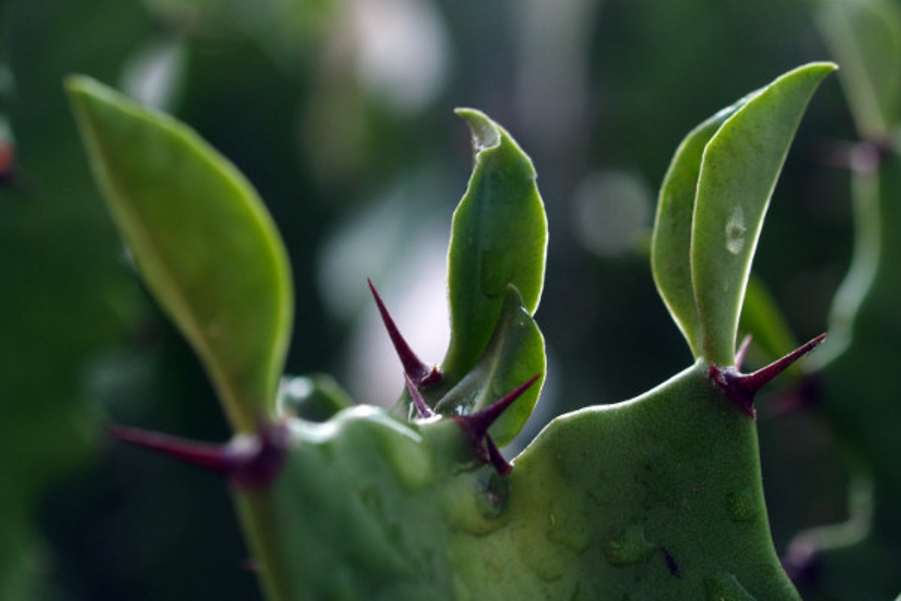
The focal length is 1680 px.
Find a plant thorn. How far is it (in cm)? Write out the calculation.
Position in the image: (221, 459)
Edge pixels: (110, 434), (284, 460)
Apparent size = √((284 - 110)² + (460 - 434)²) = 176 px
Physical size ≈ 1.5 cm
Depth = focal length × physical size / apparent size = 1680 × 1.5 / 176 = 14.3 cm
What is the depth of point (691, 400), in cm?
16.5
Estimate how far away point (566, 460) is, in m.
0.167
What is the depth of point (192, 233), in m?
0.144
